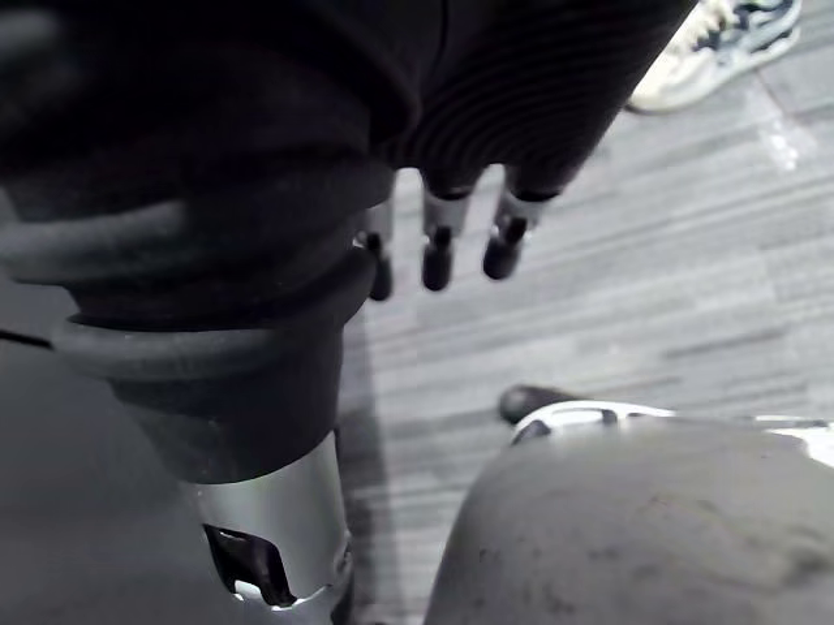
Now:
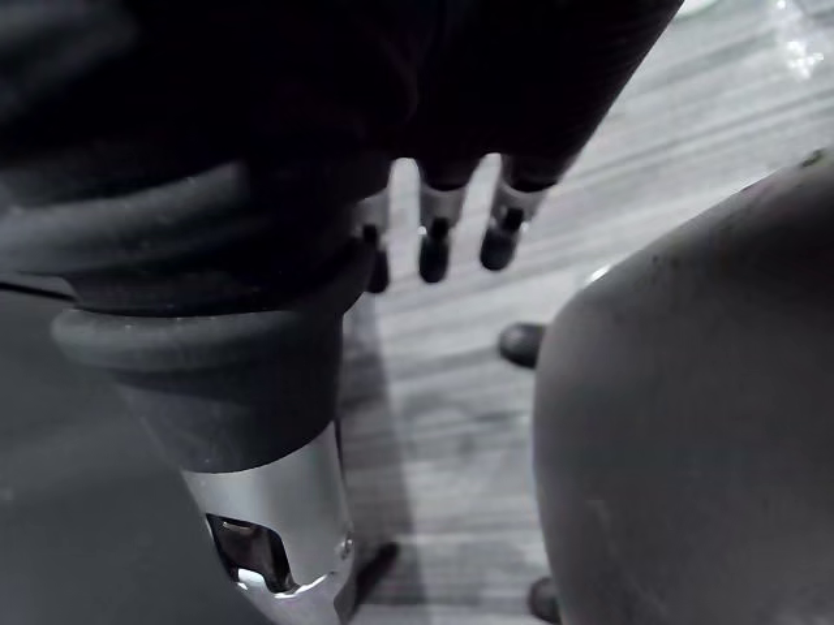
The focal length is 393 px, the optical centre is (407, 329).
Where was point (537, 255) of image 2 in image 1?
[538, 318]
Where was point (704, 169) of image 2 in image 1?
[697, 247]
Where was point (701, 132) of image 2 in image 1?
[693, 212]
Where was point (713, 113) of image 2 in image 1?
[703, 196]
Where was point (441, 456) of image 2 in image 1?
[436, 523]
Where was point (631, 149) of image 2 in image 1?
[627, 224]
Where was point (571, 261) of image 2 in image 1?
[572, 326]
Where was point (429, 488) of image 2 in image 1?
[422, 560]
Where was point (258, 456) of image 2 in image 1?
on the gripper
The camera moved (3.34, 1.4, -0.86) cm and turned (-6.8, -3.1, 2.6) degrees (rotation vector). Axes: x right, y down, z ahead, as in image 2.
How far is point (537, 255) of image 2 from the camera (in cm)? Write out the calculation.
In image 1: (538, 318)
Lens distortion: small
Corrected for the turn = (538, 318) rotated by (6.8, 3.1, -2.6) degrees = (562, 264)
Disparity in x = 562 - 537 = 25 px
Pixels from centre = 562 - 407 = 155 px
Depth = (focal length * move right - pixels from centre * move ahead) / disparity = (393 * 3.34 - 155 * (-0.86)) / 25 = (1312.62 - (-133.3)) / 25 = 1445.92 / 25 = 57.8 cm
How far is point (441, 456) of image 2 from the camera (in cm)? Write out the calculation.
In image 1: (436, 523)
Lens distortion: small
Corrected for the turn = (436, 523) rotated by (6.8, 3.1, -2.6) degrees = (463, 467)
Disparity in x = 463 - 441 = 22 px
Pixels from centre = 463 - 407 = 56 px
Depth = (focal length * move right - pixels from centre * move ahead) / disparity = (393 * 3.34 - 56 * (-0.86)) / 22 = (1312.62 - (-48.16)) / 22 = 1360.78 / 22 = 61.9 cm
